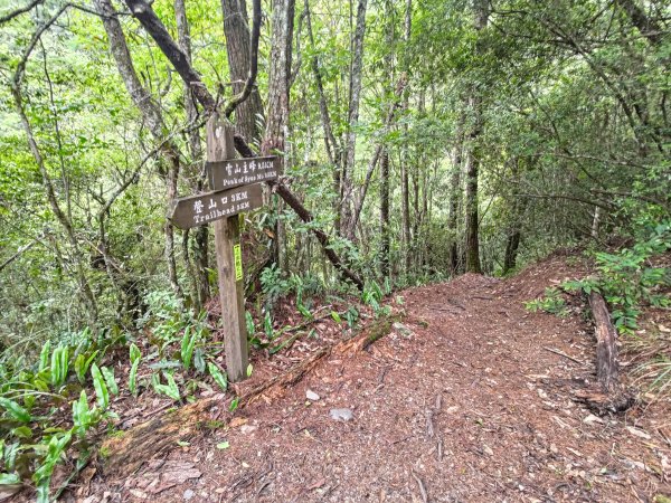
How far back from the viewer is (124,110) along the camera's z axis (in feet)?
15.0

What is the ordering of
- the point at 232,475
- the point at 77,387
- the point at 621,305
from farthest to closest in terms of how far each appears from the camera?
1. the point at 621,305
2. the point at 77,387
3. the point at 232,475

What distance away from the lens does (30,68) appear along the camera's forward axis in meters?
4.51

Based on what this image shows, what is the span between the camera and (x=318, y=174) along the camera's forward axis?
3.88 meters

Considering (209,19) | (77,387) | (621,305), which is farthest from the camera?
(209,19)

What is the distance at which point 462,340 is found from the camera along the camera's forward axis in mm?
3834

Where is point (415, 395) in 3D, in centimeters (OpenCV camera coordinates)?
(68, 122, 276)

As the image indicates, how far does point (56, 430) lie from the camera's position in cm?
221

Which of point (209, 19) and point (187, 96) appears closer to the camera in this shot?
point (187, 96)

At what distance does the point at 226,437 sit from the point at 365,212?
8297mm

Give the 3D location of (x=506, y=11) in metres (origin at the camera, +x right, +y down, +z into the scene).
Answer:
(2.35, -3.30, 4.48)

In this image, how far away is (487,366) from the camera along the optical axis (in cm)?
327

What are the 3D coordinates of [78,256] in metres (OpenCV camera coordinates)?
(-2.76, 0.05, 3.50)

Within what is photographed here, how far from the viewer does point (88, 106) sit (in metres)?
5.26

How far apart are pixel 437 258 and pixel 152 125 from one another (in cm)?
883

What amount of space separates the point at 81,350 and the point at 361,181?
14.4 feet

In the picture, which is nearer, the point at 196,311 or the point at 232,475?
the point at 232,475

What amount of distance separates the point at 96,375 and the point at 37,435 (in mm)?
505

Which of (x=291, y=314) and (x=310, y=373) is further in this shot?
(x=291, y=314)

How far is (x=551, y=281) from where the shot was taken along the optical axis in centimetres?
500

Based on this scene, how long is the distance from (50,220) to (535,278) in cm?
753

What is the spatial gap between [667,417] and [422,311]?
2625 mm

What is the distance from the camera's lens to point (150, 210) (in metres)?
4.48
